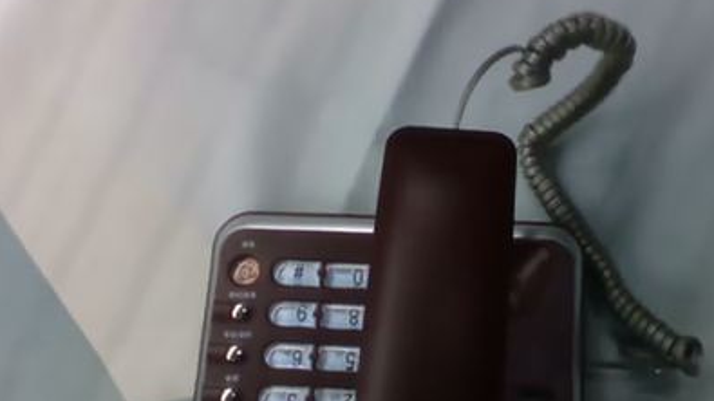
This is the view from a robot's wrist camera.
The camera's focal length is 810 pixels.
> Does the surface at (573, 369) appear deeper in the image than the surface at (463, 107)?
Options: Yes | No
No
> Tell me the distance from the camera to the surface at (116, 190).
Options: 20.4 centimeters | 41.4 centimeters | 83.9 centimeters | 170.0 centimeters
41.4 centimeters
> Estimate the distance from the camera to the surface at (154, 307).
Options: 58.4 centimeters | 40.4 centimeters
40.4 centimeters
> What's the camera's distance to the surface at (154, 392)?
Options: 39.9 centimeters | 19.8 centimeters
39.9 centimeters
